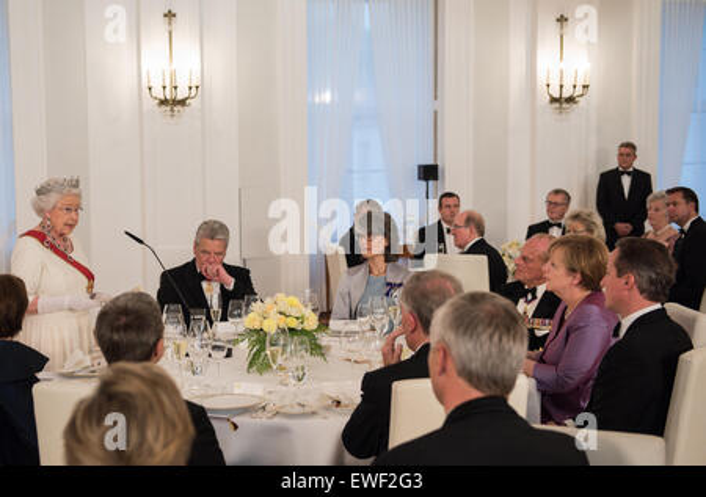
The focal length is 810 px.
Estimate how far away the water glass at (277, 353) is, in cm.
321.4
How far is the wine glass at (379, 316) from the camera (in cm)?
374.0
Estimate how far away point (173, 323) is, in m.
3.391
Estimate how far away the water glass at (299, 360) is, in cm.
310.2
